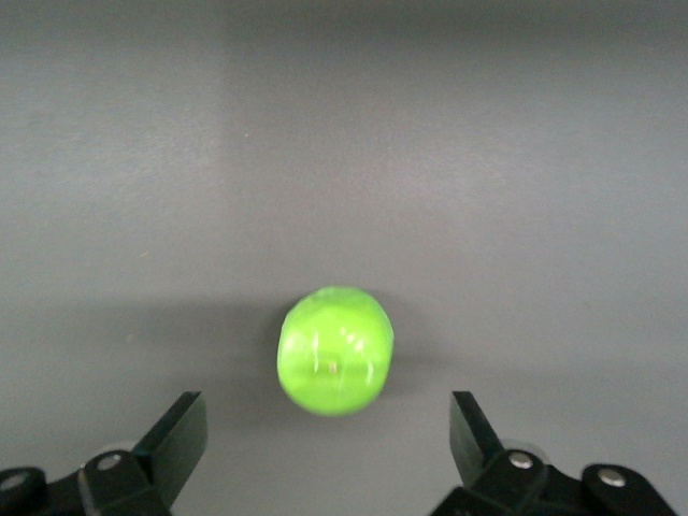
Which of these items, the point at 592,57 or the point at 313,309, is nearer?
the point at 313,309

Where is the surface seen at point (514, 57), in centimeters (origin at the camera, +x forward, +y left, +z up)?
(28.4, -11.5, 13.9)

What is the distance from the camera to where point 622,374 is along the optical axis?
0.993ft

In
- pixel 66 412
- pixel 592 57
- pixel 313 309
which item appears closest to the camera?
pixel 313 309

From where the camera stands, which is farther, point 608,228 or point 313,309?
point 608,228

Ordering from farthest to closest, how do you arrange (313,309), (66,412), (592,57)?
(66,412)
(592,57)
(313,309)

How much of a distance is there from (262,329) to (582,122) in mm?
269

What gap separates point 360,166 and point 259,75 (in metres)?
0.093

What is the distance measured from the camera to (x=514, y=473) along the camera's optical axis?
0.327ft

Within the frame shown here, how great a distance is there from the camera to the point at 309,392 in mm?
226

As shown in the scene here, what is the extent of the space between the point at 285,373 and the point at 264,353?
0.253ft

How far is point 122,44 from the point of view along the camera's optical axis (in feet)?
0.935

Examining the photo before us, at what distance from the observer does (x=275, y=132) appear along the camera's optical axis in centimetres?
28.9

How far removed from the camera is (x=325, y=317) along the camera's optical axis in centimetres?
23.0

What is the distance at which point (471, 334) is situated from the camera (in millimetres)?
301

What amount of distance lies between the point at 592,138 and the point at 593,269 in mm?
92

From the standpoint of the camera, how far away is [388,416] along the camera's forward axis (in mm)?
307

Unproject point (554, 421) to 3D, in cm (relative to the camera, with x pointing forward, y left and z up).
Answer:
(30.6, -15.4, -12.1)

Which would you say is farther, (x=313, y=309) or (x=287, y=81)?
(x=287, y=81)

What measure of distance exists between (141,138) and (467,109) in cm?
22.8

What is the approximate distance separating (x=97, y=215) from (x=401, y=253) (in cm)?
21.9

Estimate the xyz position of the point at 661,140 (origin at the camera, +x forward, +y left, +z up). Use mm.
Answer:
(288, -220, 84)

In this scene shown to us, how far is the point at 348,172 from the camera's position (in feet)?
0.956
